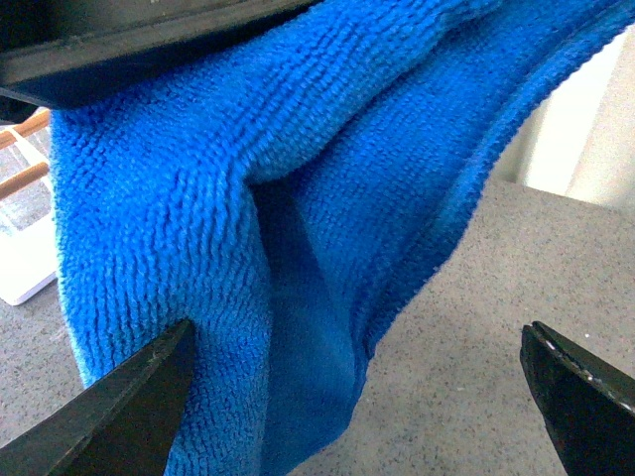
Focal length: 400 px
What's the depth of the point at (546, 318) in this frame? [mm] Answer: About 348mm from the camera.
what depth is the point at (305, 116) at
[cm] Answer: It's roughly 8.5cm from the lens.
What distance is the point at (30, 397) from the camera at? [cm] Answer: I'd say 34.8cm.
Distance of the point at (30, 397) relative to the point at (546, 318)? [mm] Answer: 463mm or so.
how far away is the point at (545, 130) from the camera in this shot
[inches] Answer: Estimated at 17.6in.
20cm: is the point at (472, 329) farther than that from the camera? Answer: Yes.
